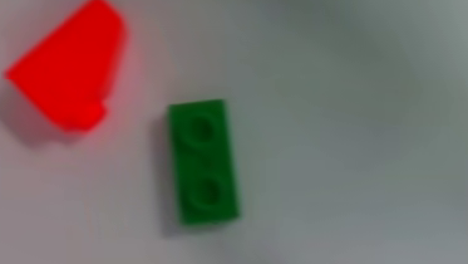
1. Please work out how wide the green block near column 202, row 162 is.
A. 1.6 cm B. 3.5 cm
A
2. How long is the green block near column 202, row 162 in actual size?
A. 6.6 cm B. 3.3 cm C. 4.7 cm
B
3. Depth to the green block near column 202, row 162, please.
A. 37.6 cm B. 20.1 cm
B
